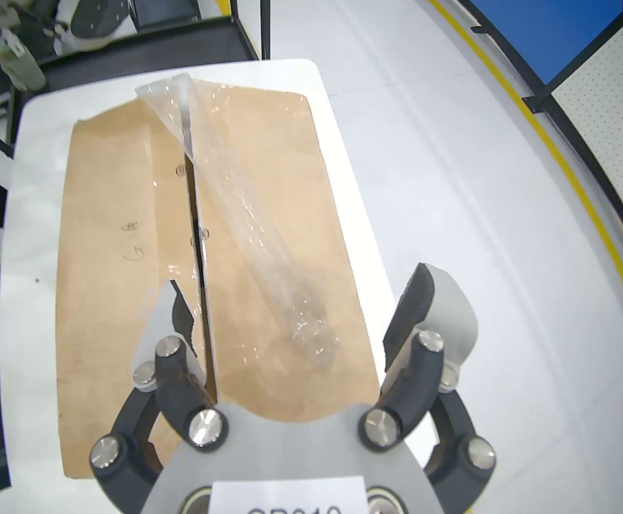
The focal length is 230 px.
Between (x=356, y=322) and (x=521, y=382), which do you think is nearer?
(x=356, y=322)

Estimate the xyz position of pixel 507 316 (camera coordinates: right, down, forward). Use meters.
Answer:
(0.950, 0.272, 1.041)

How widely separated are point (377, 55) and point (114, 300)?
1934 mm

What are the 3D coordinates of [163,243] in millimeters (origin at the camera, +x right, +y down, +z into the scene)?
(-108, -10, 183)

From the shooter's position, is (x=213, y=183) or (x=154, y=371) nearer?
(x=154, y=371)

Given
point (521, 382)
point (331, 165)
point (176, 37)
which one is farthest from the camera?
point (521, 382)

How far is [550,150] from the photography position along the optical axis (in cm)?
141.1

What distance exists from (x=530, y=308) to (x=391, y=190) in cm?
87.4

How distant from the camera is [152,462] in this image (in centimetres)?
6.7

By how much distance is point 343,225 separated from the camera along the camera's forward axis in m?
0.390

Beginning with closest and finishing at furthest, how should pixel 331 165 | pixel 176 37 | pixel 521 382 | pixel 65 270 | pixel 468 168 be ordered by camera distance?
1. pixel 65 270
2. pixel 331 165
3. pixel 176 37
4. pixel 521 382
5. pixel 468 168

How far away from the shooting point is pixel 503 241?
1153 mm

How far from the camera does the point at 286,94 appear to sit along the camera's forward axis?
244mm

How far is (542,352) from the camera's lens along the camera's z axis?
1011mm

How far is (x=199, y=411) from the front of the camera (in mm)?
63

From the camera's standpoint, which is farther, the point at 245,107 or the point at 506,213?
the point at 506,213

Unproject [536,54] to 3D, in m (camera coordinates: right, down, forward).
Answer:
(1.573, -1.365, 1.338)

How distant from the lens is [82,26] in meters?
0.157

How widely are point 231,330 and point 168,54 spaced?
38.28 inches

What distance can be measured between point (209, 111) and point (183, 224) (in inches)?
4.64

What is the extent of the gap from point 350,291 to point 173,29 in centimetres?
107.5

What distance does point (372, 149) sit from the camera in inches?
47.40

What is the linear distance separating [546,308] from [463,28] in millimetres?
2164
